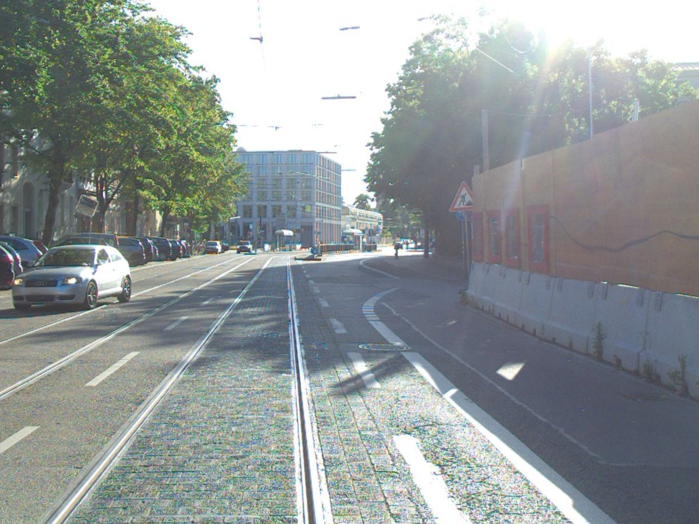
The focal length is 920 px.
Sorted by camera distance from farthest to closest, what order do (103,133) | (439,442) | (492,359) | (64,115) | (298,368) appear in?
1. (103,133)
2. (64,115)
3. (492,359)
4. (298,368)
5. (439,442)

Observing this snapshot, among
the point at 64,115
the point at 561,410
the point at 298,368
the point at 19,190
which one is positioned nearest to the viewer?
the point at 561,410

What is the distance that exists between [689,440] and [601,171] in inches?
258

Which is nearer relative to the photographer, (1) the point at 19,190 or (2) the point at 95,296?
(2) the point at 95,296

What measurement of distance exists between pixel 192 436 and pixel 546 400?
3692 mm

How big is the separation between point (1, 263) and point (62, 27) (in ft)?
28.6

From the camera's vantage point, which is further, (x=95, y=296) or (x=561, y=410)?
(x=95, y=296)

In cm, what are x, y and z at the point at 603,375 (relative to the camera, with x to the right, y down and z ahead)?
(297, 126, 1094)

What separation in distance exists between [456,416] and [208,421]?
2130mm

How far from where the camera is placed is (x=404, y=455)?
647cm

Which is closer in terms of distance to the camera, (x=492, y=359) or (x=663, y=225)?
(x=663, y=225)

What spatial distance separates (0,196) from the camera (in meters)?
46.9

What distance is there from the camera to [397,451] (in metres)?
6.65

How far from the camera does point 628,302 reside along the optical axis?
40.3ft

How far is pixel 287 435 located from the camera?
713 cm

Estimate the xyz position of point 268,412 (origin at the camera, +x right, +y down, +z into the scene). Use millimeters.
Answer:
(-702, 1240, 7939)

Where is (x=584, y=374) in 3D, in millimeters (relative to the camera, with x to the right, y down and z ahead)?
(2734, 1251, 10898)

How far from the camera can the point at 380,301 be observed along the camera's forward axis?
72.8ft

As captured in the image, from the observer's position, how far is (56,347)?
41.0 feet

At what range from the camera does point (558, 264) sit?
15.5m

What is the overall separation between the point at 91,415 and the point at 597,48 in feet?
96.6

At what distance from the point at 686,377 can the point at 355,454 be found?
5.20 meters

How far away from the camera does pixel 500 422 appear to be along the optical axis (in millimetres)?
7769
